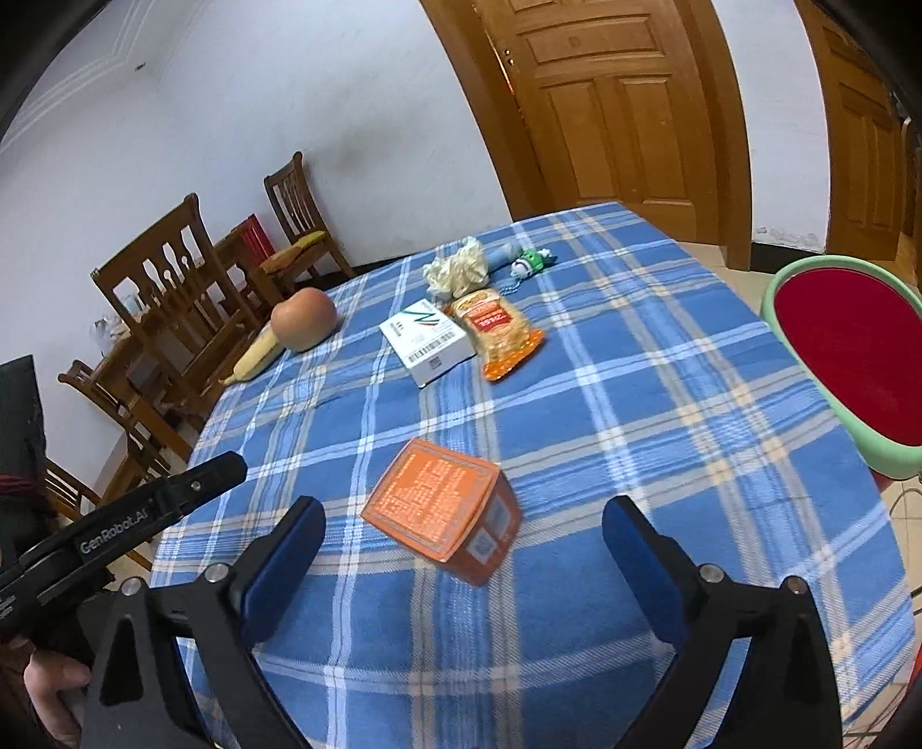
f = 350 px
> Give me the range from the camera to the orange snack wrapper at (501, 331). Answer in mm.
234 millimeters
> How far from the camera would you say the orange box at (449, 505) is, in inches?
5.1 inches
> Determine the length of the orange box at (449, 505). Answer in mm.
64 millimeters
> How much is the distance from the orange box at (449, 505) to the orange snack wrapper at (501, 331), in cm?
13.8 centimeters
